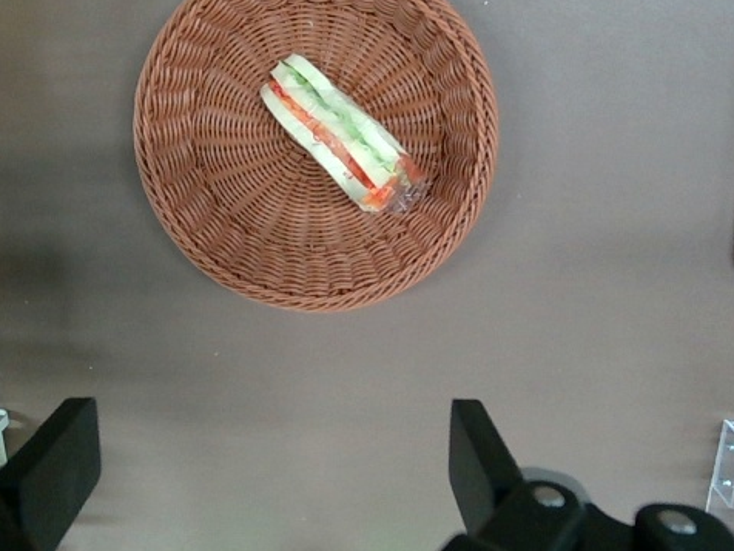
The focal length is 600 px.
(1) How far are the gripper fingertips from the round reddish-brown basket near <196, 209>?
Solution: Measured at the fingertips, my distance to the round reddish-brown basket near <196, 209> is 38.6 cm.
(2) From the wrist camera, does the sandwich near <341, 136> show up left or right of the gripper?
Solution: Relative to the end effector, the sandwich near <341, 136> falls on the right.
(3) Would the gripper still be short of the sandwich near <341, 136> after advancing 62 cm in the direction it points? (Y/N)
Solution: N
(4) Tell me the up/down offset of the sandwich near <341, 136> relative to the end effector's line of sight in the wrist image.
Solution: To bring the jaws onto the sandwich near <341, 136> vertically in the wrist view, the gripper should travel 6.4 cm up.
